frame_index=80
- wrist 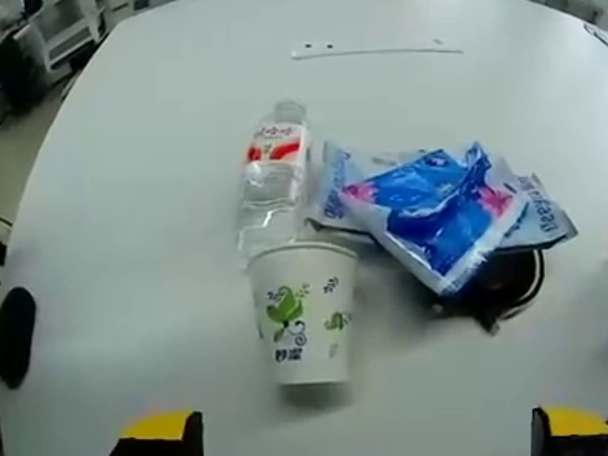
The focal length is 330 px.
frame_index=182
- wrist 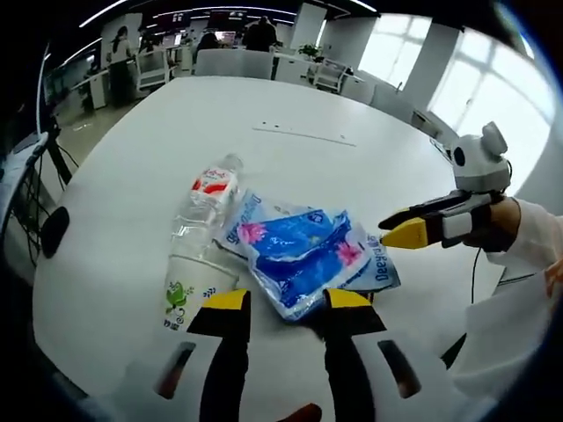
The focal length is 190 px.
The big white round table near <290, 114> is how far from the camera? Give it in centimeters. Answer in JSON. {"answer_cm": 52.0}
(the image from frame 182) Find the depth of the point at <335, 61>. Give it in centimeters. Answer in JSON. {"answer_cm": 237.7}
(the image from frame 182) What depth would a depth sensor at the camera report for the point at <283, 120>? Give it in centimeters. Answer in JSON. {"answer_cm": 48.4}
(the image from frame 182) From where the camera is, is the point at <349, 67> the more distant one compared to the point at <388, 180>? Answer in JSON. {"answer": true}
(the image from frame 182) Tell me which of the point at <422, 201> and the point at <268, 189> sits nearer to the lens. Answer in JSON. {"answer": "point at <268, 189>"}
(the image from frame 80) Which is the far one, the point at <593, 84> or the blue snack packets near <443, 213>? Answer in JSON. {"answer": "point at <593, 84>"}
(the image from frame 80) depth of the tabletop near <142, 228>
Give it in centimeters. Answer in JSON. {"answer_cm": 29.2}
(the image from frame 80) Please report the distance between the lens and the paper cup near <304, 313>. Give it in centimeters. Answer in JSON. {"answer_cm": 17.8}
